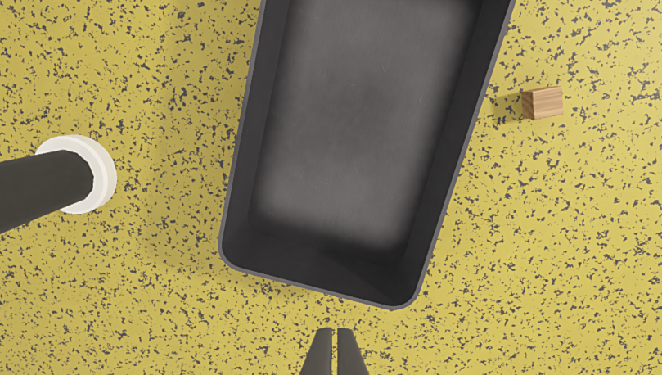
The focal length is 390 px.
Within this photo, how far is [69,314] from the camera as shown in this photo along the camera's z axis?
50.1 cm

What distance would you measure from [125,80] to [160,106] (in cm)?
4.7

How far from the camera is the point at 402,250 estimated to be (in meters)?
0.445

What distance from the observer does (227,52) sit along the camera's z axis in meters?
0.409

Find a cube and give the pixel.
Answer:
[542, 102]

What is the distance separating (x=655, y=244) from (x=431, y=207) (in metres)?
0.262

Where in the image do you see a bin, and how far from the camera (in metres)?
(357,133), 0.417 metres

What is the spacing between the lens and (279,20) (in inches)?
14.51

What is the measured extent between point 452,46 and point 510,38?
5.6 centimetres

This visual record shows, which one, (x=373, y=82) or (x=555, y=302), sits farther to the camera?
(x=555, y=302)

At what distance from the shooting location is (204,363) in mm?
504

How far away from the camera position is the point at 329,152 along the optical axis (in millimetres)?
424

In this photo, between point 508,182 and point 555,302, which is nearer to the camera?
point 508,182

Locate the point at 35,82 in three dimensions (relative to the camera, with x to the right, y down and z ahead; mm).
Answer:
(-331, -118, 432)

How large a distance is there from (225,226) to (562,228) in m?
0.359

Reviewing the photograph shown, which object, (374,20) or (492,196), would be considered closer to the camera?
(374,20)

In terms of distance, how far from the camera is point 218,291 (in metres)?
0.478

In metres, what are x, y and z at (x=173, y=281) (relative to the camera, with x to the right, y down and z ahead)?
(-0.194, 0.116, 0.479)

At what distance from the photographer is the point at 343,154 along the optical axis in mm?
423
